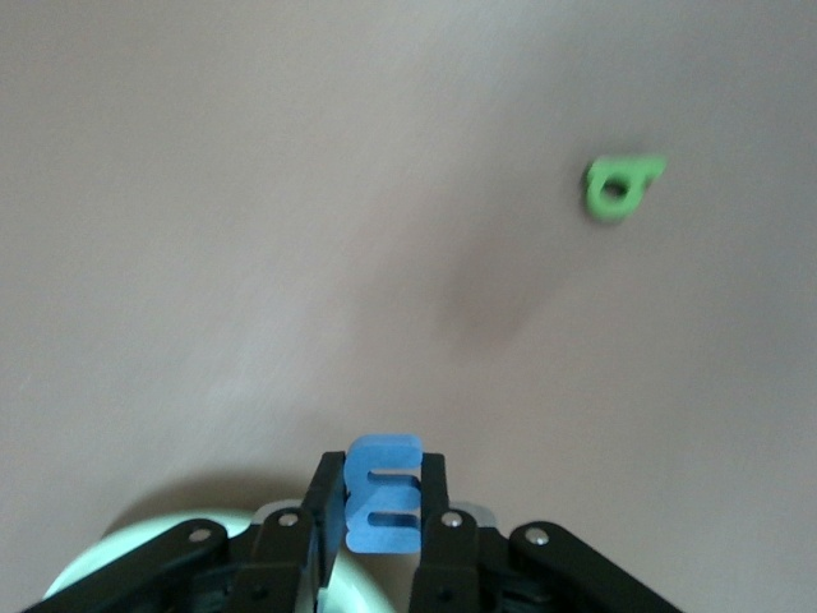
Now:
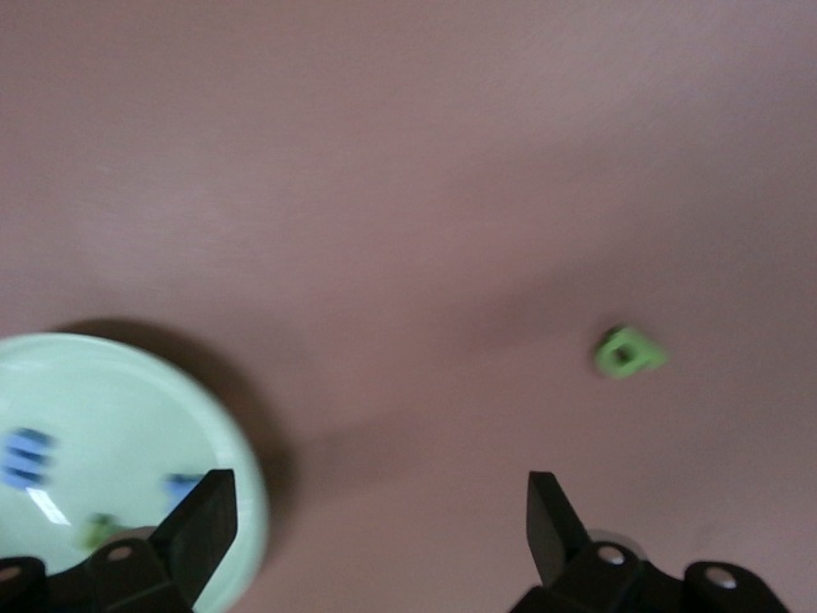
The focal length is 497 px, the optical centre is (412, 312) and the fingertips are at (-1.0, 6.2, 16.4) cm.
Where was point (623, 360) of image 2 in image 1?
[622, 192]
